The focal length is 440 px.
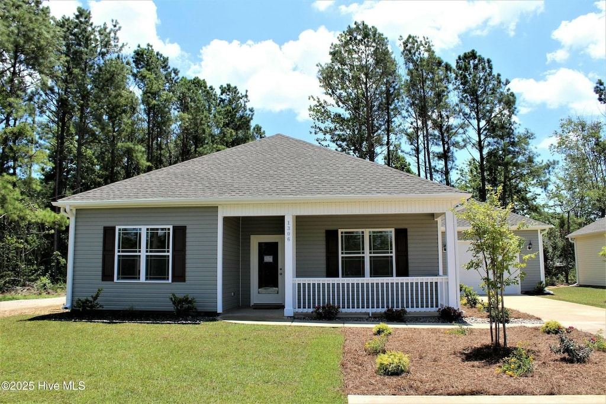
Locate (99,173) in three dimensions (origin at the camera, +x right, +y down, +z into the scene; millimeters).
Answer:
(-13360, -1862, 28609)

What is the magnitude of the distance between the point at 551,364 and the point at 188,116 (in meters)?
26.8

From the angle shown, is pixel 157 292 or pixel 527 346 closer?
pixel 527 346

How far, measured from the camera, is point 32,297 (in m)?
16.9

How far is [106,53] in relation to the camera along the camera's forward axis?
23.7 m

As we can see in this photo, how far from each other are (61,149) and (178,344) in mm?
19682

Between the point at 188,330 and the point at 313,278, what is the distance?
3.45m

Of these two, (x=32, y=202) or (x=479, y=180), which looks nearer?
(x=32, y=202)

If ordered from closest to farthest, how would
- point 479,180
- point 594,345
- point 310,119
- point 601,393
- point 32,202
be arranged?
point 601,393 → point 594,345 → point 32,202 → point 310,119 → point 479,180

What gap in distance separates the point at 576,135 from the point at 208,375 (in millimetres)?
35946

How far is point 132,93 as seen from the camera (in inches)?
989

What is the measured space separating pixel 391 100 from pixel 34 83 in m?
19.5

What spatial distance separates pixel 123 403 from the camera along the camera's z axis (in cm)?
460

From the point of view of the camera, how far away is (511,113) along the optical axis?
1089 inches

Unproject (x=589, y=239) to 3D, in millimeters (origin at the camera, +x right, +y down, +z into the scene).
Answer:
(14798, 1955, 22531)

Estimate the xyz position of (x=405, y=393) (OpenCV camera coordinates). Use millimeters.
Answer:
(1172, 2189, 4984)

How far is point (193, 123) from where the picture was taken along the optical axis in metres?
30.0

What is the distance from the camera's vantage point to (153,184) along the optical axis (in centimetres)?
1225

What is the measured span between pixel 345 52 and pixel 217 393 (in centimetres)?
2347

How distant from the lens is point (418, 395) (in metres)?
4.94

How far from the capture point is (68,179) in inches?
1075

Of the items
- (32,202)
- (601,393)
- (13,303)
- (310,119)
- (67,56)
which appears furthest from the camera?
(310,119)

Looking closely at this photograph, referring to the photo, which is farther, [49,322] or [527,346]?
[49,322]
